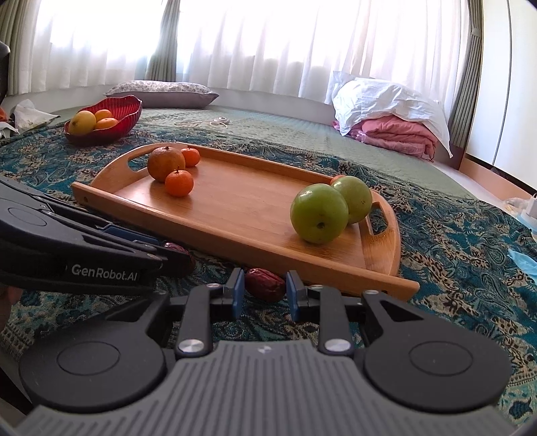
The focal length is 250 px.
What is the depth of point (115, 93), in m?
1.134
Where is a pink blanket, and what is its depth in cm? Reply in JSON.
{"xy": [390, 132], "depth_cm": 119.2}
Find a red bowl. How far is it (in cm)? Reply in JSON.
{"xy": [126, 109], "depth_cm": 57.1}
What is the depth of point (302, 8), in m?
1.278
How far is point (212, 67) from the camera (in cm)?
159.5
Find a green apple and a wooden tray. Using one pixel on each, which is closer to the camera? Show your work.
Green apple: pixel (319, 211), depth ~ 22.7 cm
Wooden tray: pixel (234, 215), depth ~ 27.7 cm
Compare the depths: 22.7 < 27.7
Answer: green apple
